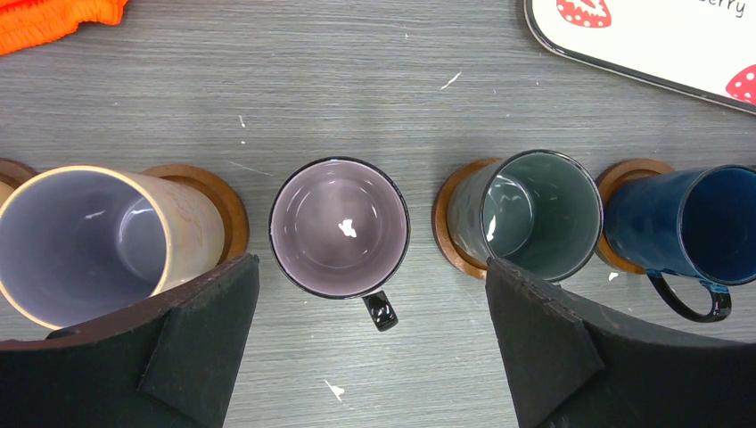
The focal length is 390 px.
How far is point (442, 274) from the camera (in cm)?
34.6
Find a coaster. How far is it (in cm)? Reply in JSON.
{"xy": [638, 168], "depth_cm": 35.9}
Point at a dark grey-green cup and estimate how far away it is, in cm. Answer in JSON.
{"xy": [526, 211], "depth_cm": 34.7}
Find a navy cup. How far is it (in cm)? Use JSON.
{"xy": [670, 229], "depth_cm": 28.2}
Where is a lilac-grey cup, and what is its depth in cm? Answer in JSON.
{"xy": [340, 218], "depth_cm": 32.8}
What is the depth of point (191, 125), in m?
0.32
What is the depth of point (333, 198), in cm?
32.8
